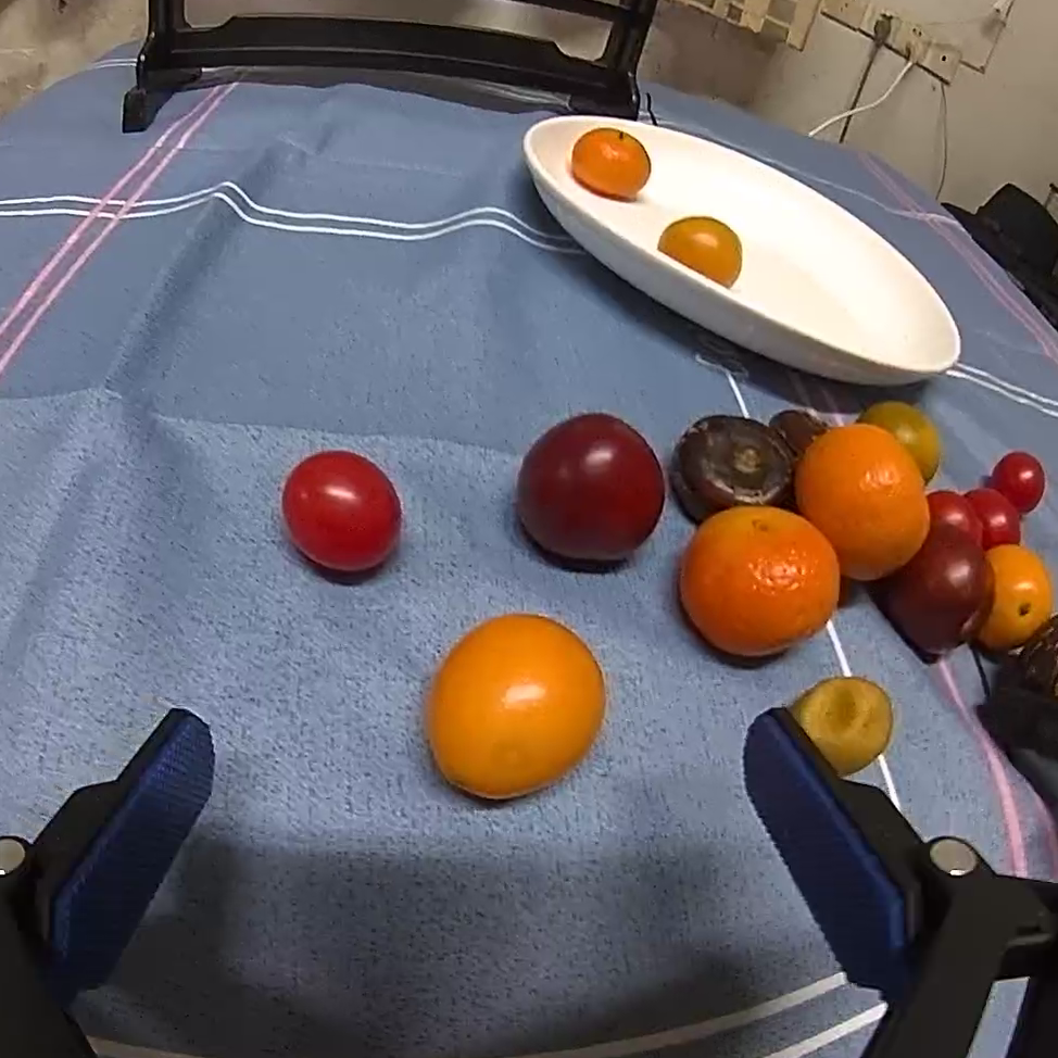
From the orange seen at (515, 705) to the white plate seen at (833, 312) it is 31 centimeters.
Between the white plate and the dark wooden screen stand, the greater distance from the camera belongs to the dark wooden screen stand.
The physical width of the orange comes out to 4 centimeters.
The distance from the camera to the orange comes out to 12 centimeters.
